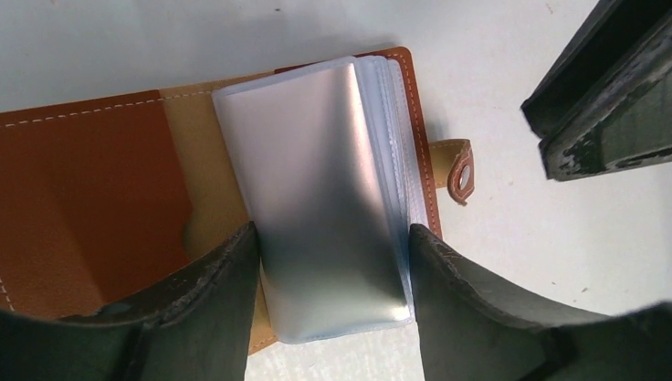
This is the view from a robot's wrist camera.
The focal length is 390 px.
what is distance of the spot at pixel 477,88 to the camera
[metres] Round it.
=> Somewhere near 0.18 m.
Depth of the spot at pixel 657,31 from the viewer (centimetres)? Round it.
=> That's 8 cm.
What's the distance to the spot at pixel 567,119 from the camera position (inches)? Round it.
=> Its depth is about 4 in.
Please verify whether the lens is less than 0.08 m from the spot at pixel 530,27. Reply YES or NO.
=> NO
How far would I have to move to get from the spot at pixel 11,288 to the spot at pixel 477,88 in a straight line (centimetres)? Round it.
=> It's about 19 cm.
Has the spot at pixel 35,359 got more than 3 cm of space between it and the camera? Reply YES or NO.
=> YES
